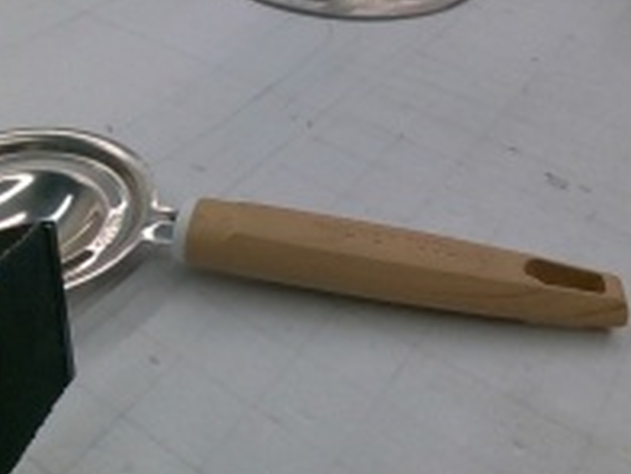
What's the distance from my viewpoint to point column 152, row 123?
1) 13.6 centimetres
2) 24.7 centimetres
2)
Let me check the distance from point column 4, row 46 to point column 155, row 417.
1) 9.4 centimetres
2) 18.8 centimetres
2)
distance from camera to point column 305, row 248?
1) 8.4 centimetres
2) 18.3 centimetres
2)
How far off is point column 4, row 46 from whoever took this picture?
1) 27.9 centimetres
2) 14.0 centimetres
1)
